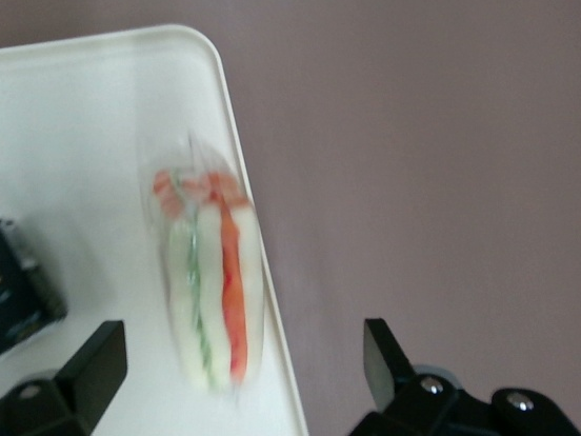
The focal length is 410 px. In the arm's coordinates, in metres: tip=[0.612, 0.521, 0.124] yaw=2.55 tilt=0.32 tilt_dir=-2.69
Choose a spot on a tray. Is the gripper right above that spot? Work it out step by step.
Tray: pixel (51, 131)
Where the gripper would land: (234, 295)
Offset right in the picture ~ -0.125 m
Offset up in the picture ~ 0.111 m
Picture right, in the arm's axes = (cos(yaw), sin(yaw)) = (cos(2.55), sin(2.55)) = (-0.830, 0.558)
Picture up, in the arm's axes = (-sin(yaw), cos(yaw)) = (-0.558, -0.830)
Move = offset right * picture right + offset up * picture up = -0.125 * (-0.830, 0.558) + 0.111 * (-0.558, -0.830) = (0.042, -0.162) m
Goal = tip + move = (0.612, 0.521) + (0.042, -0.162) = (0.654, 0.359) m
Distance to move = sqrt(0.042**2 + (-0.162)**2) = 0.167 m
Lined up (within 0.02 m)? 0.167 >= 0.02, so no
